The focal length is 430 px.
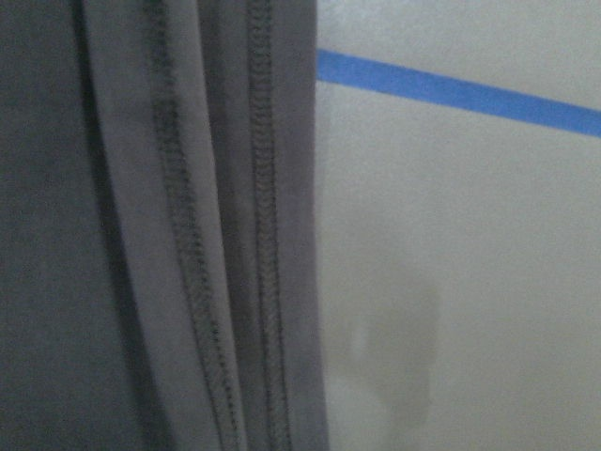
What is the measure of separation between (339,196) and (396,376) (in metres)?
0.071

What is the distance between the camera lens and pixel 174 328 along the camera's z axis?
0.133 m

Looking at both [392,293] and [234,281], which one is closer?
[234,281]

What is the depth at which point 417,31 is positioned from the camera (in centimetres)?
15.1

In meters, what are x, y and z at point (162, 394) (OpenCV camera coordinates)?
(-0.044, 0.054, 0.137)

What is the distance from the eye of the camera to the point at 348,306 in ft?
0.508

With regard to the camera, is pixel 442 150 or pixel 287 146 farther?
pixel 442 150

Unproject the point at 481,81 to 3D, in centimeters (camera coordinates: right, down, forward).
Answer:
(6.6, -5.2, 15.9)

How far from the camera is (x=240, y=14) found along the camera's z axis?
12.9cm

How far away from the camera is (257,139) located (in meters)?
0.134

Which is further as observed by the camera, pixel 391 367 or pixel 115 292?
pixel 391 367

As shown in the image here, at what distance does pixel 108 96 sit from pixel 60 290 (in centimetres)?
5.9

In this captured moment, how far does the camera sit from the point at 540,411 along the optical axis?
0.592 feet

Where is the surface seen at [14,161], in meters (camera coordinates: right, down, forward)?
(-0.082, -0.018, 0.123)

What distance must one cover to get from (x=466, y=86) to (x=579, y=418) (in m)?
0.150

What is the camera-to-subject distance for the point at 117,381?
136mm

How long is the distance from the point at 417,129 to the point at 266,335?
8.9 cm

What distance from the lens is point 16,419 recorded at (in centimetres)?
13.1

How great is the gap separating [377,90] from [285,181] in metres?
0.046

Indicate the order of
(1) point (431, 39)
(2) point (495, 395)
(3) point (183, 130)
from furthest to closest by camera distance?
(2) point (495, 395), (1) point (431, 39), (3) point (183, 130)

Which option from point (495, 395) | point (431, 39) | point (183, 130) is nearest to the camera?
point (183, 130)

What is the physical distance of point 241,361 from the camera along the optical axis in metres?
0.142

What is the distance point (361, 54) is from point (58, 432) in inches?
6.12
